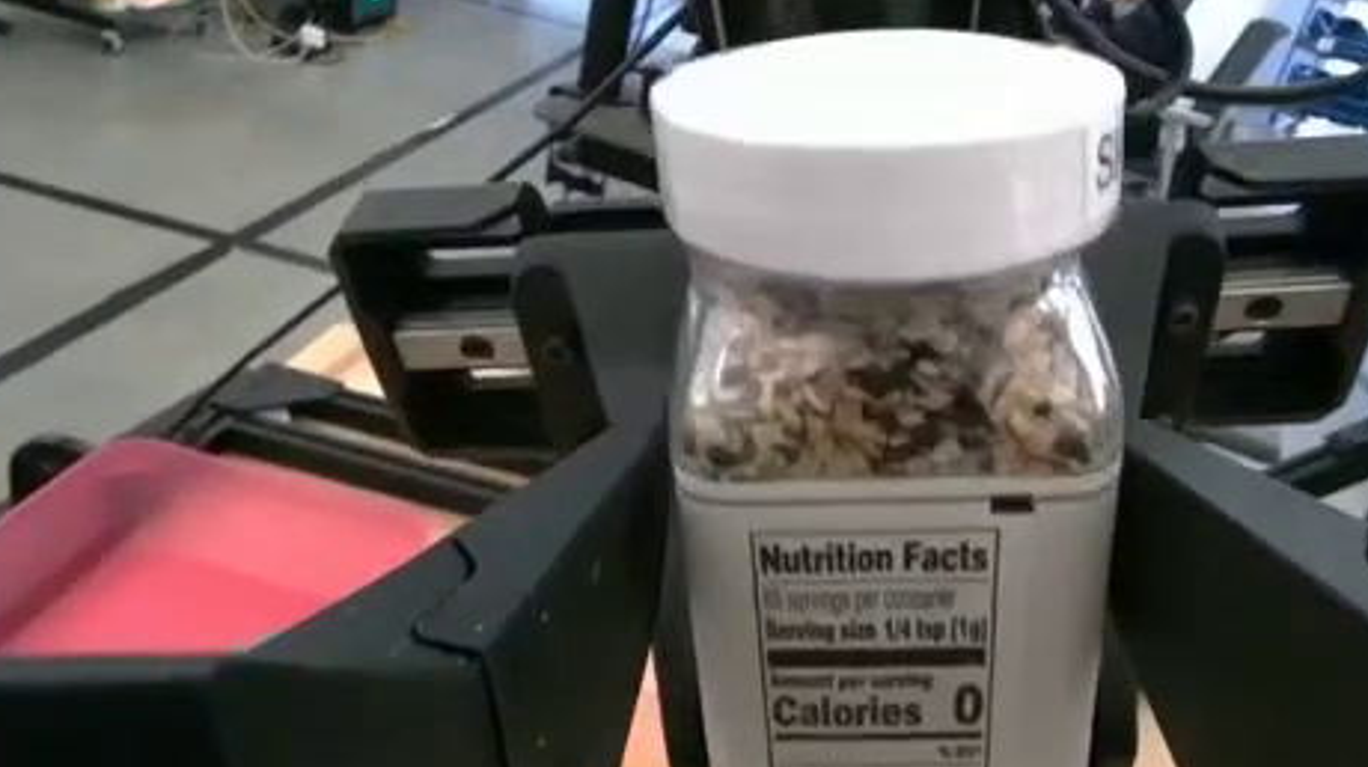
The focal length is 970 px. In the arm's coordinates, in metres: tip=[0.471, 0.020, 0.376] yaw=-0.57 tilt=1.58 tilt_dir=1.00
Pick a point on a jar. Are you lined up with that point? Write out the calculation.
Jar: pixel (896, 417)
Spot straight below the gripper: (864, 442)
Error right in the image: about -0.003 m
Error up in the image: about -0.023 m, ignoring height (the point only appears above the landing spot because of the viewpoint)
Image right, in the arm's axes = (cos(yaw), sin(yaw)) = (cos(-0.57), sin(-0.57)) = (0.842, -0.540)
Image up, in the arm's axes = (-sin(yaw), cos(yaw)) = (0.540, 0.842)
Move = error right * image right + error up * image up = -0.003 * (0.842, -0.540) + (-0.023) * (0.540, 0.842) = (-0.015, -0.018) m
New position = tip + move = (0.471, 0.020) + (-0.015, -0.018) = (0.456, 0.002) m
Length of the move = sqrt((-0.015)^2 + (-0.018)^2) = 0.023 m
Lined up (within 0.02 m)? 0.023 >= 0.02, so no
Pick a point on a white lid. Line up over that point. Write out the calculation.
White lid: pixel (881, 156)
Spot straight below the gripper: (864, 442)
Error right in the image: about -0.010 m
Error up in the image: about -0.025 m, ignoring height (the point only appears above the landing spot because of the viewpoint)
Image right, in the arm's axes = (cos(yaw), sin(yaw)) = (cos(-0.57), sin(-0.57)) = (0.842, -0.540)
Image up, in the arm's axes = (-sin(yaw), cos(yaw)) = (0.540, 0.842)
Move = error right * image right + error up * image up = -0.010 * (0.842, -0.540) + (-0.025) * (0.540, 0.842) = (-0.022, -0.016) m
New position = tip + move = (0.471, 0.020) + (-0.022, -0.016) = (0.449, 0.004) m
Length of the move = sqrt((-0.022)^2 + (-0.016)^2) = 0.027 m
Lined up before moving (within 0.02 m)? 0.027 >= 0.02, so no
